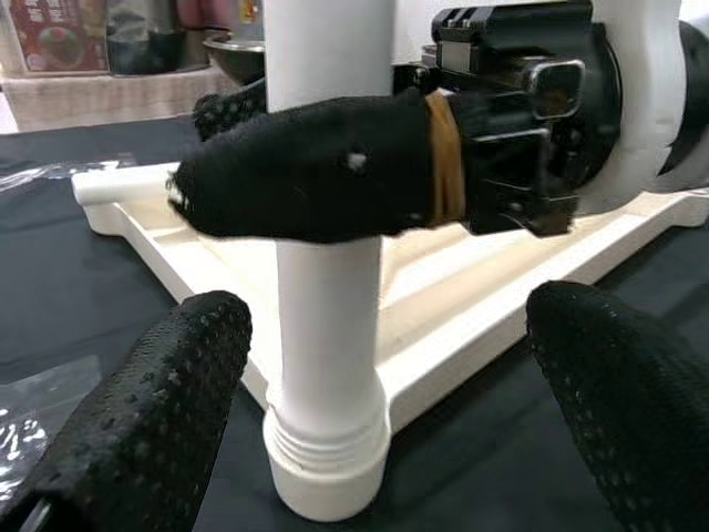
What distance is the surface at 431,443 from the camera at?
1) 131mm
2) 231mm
2
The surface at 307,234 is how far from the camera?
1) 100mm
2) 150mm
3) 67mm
1
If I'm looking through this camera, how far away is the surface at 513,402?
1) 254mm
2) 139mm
1
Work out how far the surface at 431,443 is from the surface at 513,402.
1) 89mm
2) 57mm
2
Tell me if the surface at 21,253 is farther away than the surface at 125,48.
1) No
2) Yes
1
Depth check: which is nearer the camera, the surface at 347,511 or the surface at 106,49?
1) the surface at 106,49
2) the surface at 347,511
2
